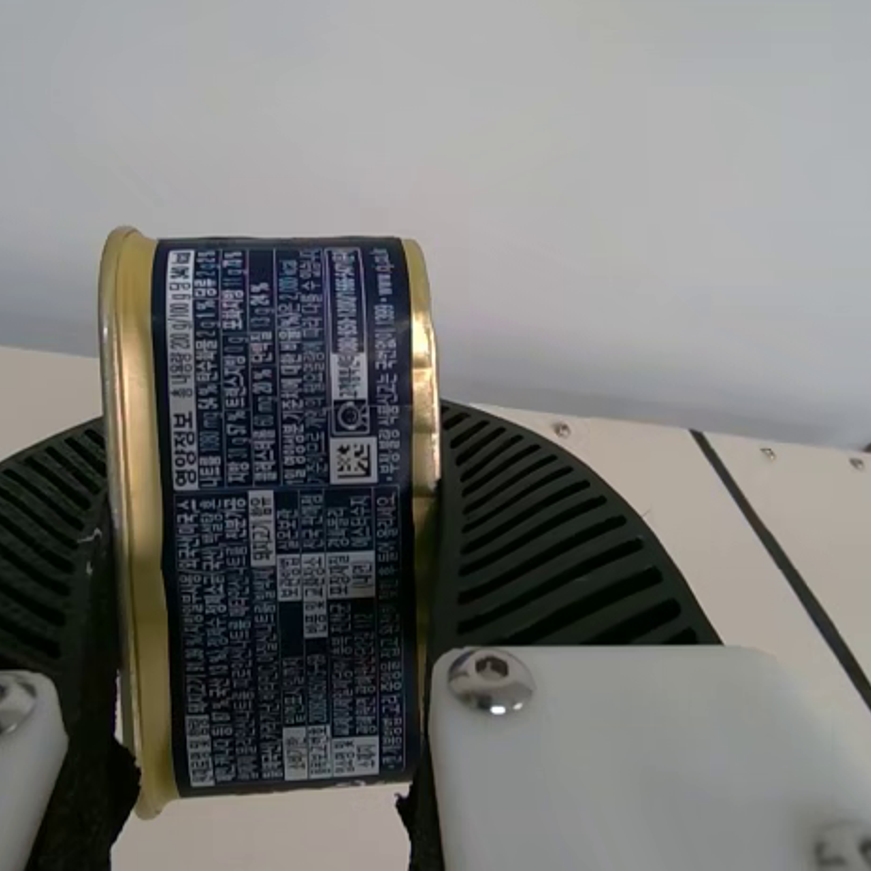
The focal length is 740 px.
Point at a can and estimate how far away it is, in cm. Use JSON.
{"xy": [293, 513], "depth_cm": 10.2}
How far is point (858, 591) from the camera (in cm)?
55.9
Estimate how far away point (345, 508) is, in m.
0.103
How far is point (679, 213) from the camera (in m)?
0.523
